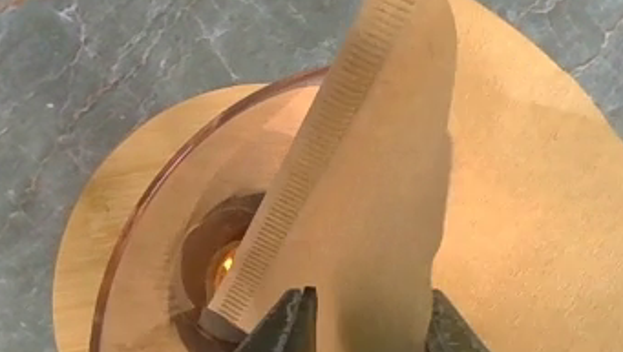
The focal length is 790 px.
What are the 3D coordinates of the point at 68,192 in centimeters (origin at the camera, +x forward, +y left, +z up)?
(34.2, 10.2, -0.7)

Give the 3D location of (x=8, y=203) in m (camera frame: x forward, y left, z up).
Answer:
(0.334, 0.124, -0.012)

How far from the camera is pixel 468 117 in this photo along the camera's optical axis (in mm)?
135

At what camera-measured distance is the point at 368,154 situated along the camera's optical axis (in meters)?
0.144

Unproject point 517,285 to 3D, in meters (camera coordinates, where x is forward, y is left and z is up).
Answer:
(0.147, -0.039, -0.021)

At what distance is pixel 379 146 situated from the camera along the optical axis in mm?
141

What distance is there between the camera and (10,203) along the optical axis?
1.096 feet

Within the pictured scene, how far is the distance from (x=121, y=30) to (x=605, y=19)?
0.263 meters

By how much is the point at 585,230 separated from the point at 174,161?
0.109 metres

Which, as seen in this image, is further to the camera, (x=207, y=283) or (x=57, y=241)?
(x=57, y=241)

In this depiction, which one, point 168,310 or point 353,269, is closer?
point 353,269

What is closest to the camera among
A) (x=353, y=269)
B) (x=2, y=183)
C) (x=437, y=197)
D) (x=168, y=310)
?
(x=437, y=197)

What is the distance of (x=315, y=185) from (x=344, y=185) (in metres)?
0.014

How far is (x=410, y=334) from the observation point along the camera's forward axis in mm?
122

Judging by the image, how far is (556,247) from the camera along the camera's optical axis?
14.7 cm

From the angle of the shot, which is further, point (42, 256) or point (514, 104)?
point (42, 256)

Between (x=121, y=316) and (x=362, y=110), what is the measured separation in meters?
0.100

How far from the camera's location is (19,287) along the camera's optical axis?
0.336 meters

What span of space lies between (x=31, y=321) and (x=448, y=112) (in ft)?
0.868

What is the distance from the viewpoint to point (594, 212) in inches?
5.78

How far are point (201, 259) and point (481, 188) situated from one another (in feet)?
0.328

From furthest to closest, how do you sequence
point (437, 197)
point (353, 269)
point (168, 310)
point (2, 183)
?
point (2, 183), point (168, 310), point (353, 269), point (437, 197)

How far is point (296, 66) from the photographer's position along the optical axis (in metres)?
0.375
